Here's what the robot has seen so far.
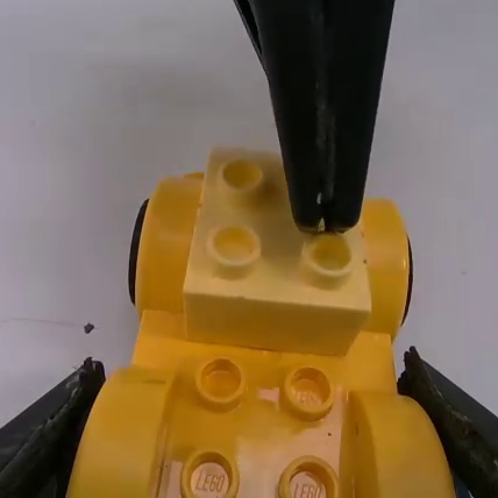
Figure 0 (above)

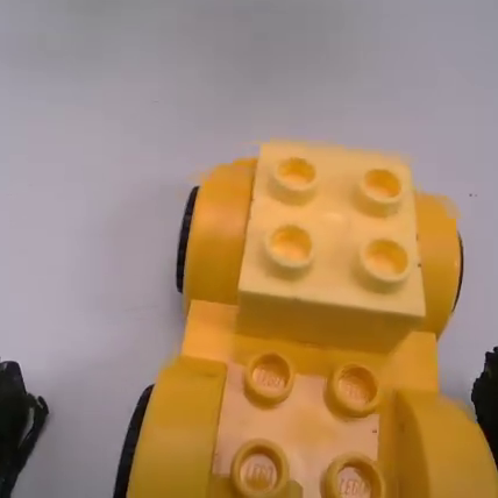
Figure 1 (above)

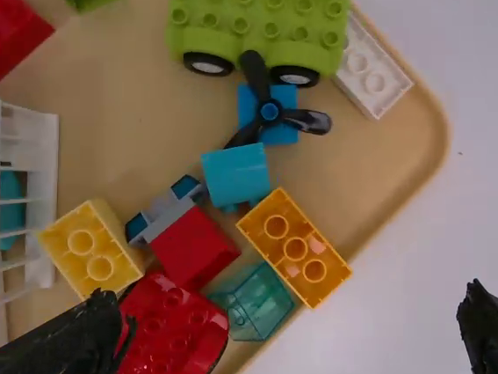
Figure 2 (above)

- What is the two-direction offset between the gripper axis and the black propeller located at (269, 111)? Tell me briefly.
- Go 0.8 centimeters to the left and 2.8 centimeters up.
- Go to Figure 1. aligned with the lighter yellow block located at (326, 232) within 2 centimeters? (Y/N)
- N
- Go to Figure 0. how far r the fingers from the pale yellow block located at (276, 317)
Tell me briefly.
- 2.3 centimeters, roughly.
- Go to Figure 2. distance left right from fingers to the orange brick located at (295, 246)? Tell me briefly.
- About 0.6 centimeters to the right.
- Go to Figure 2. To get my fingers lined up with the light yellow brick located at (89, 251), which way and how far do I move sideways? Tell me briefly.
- 10.0 centimeters to the left or so.
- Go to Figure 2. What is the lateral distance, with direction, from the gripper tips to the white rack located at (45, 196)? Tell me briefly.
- 13.3 centimeters to the left or so.
